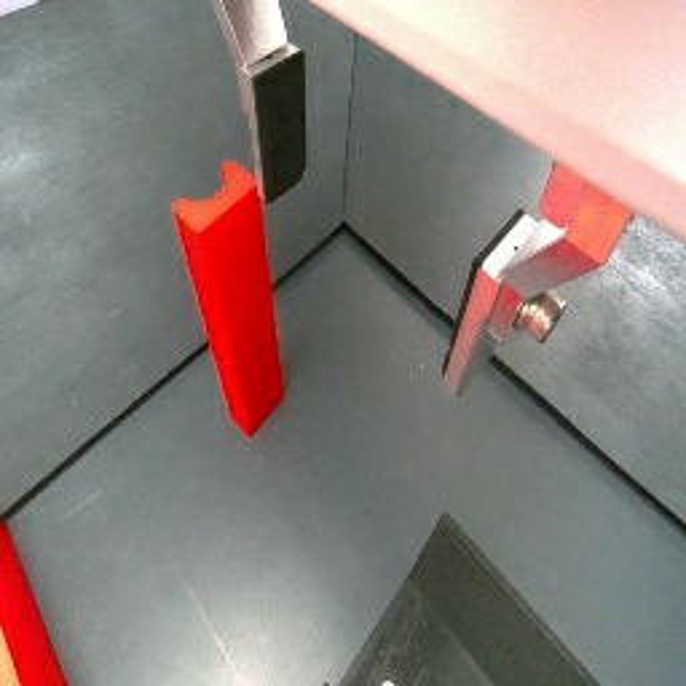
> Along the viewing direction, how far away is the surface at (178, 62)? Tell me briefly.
Close to 32.6 cm.
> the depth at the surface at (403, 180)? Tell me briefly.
Estimated at 38.0 cm.
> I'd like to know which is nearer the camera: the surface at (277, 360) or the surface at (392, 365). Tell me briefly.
The surface at (277, 360), it seems.
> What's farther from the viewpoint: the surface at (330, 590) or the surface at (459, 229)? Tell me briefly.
The surface at (459, 229) is more distant.
